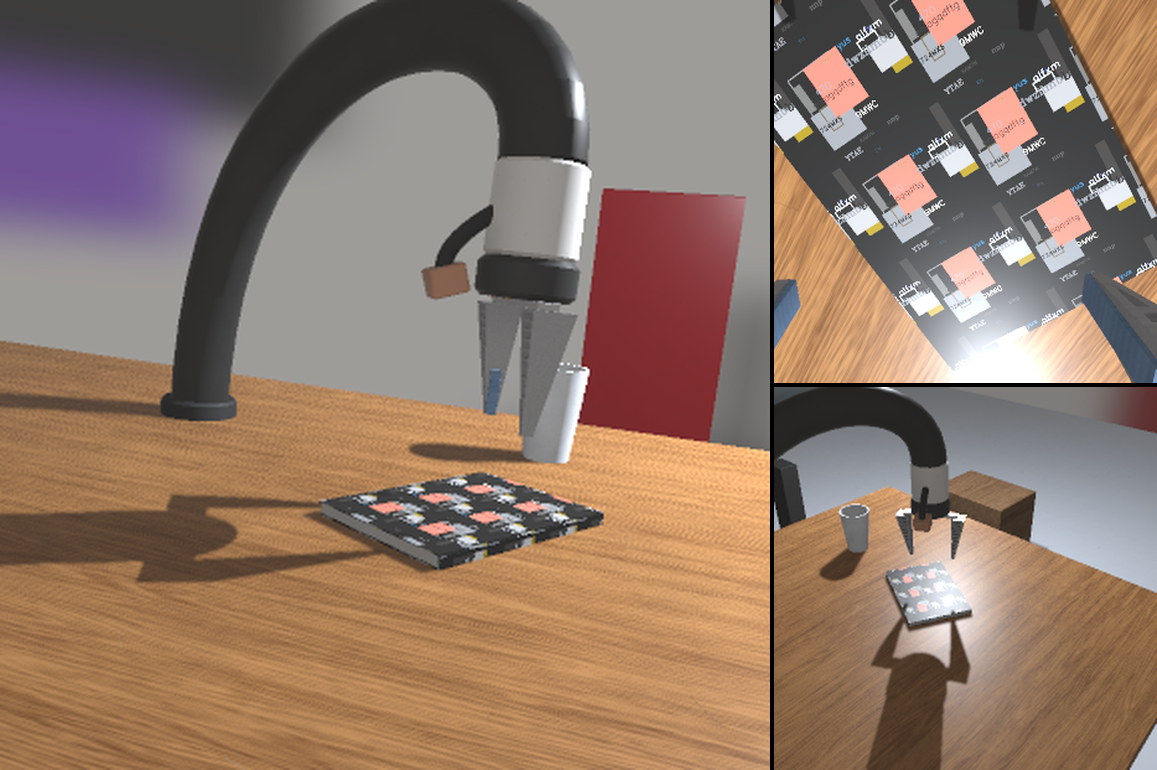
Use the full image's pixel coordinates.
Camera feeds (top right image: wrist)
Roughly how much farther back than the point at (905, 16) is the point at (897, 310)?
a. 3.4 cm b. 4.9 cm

b. 4.9 cm

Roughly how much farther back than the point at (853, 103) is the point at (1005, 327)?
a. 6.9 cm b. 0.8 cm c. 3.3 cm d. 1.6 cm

c. 3.3 cm

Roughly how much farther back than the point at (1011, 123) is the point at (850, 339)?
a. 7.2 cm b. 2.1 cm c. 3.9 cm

c. 3.9 cm

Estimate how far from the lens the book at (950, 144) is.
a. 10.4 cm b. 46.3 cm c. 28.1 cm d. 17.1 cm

d. 17.1 cm

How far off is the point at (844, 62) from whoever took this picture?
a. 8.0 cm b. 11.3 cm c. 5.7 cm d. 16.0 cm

d. 16.0 cm

